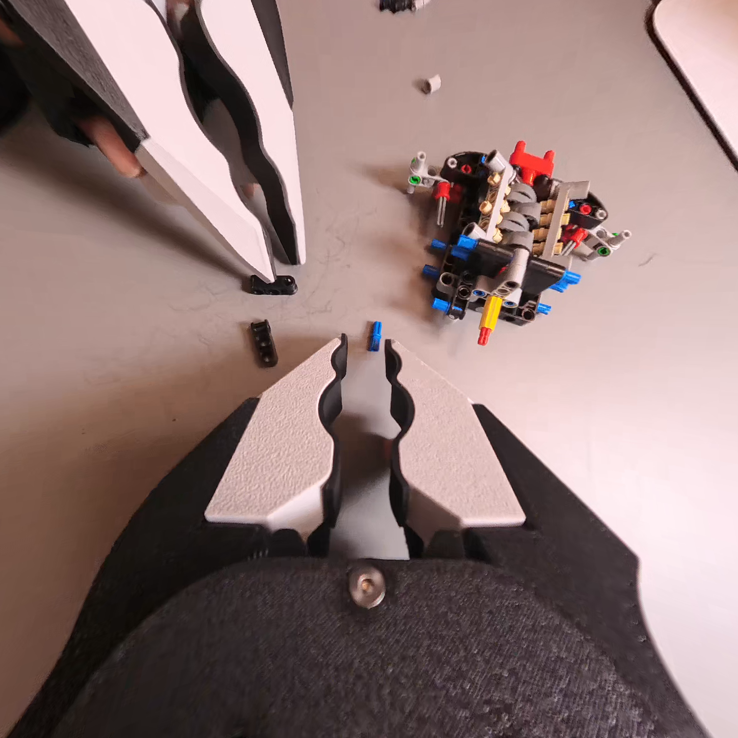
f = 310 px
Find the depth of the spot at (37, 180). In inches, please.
I'd estimate 6.5 in.

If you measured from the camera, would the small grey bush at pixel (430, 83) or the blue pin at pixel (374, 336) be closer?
The blue pin, it seems.

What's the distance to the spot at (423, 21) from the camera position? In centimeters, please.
Approximately 20.6 cm.

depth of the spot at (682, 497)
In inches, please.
The depth is 6.3 in.

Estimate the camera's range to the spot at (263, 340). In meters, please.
I'd estimate 0.155 m.

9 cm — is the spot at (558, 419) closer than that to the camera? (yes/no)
No.

